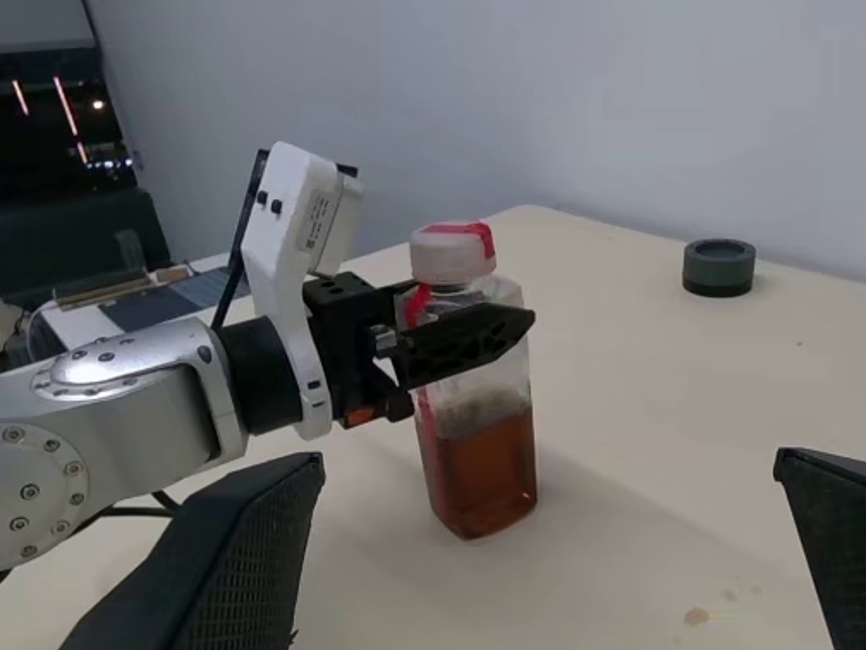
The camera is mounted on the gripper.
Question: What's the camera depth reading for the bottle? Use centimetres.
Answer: about 32.0 centimeters

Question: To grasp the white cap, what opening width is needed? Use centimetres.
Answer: about 3.5 centimeters

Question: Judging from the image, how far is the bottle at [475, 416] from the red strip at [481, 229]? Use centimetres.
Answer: about 8.7 centimeters

